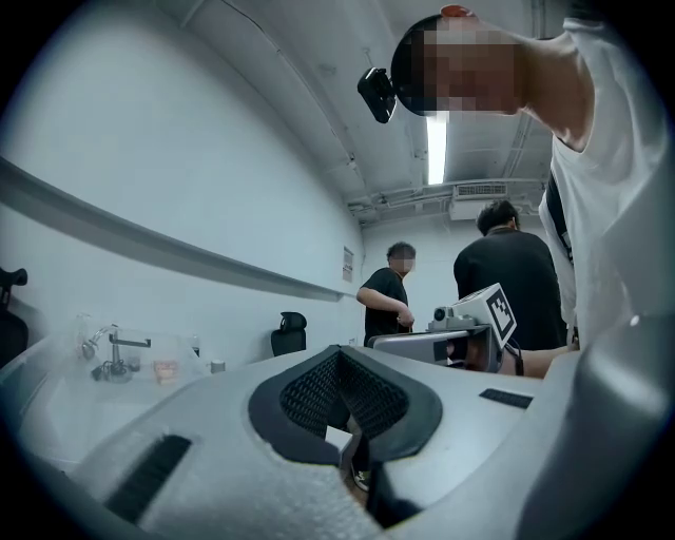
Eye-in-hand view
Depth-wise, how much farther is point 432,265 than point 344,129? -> 100 centimetres
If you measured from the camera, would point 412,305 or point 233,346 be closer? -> point 233,346
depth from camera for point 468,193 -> 185 centimetres
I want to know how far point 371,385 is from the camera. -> 7 centimetres
